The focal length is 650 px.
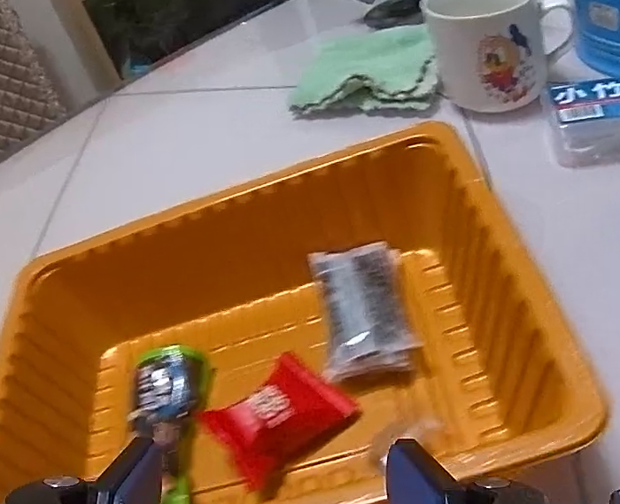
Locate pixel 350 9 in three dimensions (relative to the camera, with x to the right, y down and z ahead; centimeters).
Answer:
(4.7, -27.4, 71.4)

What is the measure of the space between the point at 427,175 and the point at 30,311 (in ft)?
0.79

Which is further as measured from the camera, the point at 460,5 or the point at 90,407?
the point at 460,5

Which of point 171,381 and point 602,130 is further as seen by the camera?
point 602,130

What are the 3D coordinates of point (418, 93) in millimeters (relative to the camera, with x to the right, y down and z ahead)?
(83, -121, 492)

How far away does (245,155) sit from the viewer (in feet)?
1.77

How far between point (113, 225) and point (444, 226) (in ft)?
0.93

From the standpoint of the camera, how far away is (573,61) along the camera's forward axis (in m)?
0.50

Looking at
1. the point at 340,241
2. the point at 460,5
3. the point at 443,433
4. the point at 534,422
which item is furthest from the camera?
the point at 460,5

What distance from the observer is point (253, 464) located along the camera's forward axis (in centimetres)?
29.2

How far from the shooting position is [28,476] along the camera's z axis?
29.5 centimetres

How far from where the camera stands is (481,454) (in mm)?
213

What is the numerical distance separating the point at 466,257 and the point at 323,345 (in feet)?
0.30

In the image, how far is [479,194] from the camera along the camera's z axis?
310 mm

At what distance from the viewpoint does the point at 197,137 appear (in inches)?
23.27

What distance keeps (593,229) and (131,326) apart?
287 mm

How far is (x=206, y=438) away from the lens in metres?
0.33

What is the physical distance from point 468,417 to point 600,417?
3.81 inches

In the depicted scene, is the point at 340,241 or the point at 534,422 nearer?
the point at 534,422

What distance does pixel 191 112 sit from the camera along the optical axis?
632 millimetres

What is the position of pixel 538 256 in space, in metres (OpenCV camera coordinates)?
(0.130, 0.001, 0.360)

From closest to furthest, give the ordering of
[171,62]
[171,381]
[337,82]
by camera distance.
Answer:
[171,381], [337,82], [171,62]

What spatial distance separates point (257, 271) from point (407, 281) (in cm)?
8.8
